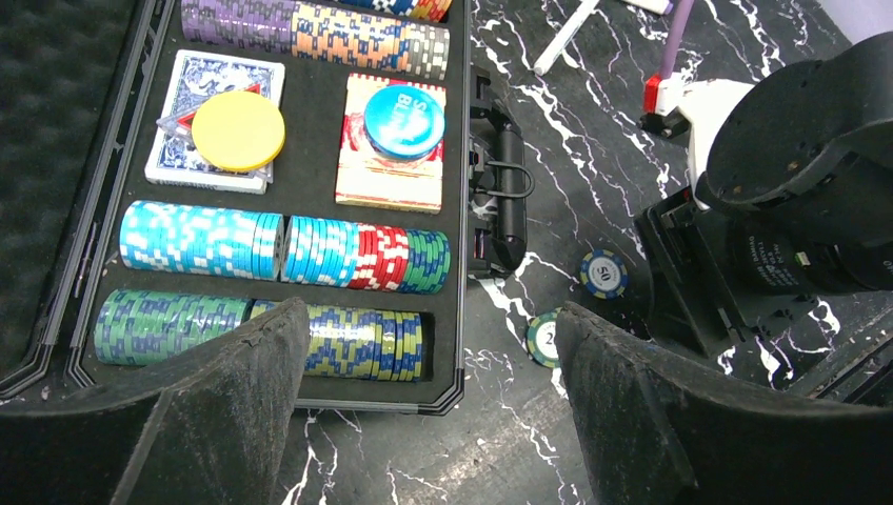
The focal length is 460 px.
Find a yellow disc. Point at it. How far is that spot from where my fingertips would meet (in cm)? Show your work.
Where the fingertips would meet: pixel (431, 311), depth ≈ 14.9 cm
Yellow disc: pixel (237, 121), depth ≈ 25.9 cm
Ahead = object depth - fingertip depth = 25.9 - 14.9 = 11.0 cm
Right of the fingertips ≈ -11.2 cm
Down from the fingertips ≈ -9.5 cm
Straight-line distance = √(ahead² + right² + down²) = √(11.0² + (-11.2)² + (-9.5)²) = 18.3 cm
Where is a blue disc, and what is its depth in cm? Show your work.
Pixel: (404, 113)
Opposite edges: (364, 122), (444, 122)
Span in the image = 444 - 364 = 80 px
Physical span ≈ 4.9 cm
Distance = focal length × physical span / span in the image = 460 × 4.9 / 80 = 28.2 cm
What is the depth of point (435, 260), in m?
0.267
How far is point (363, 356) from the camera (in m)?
0.244
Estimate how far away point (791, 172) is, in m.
0.153
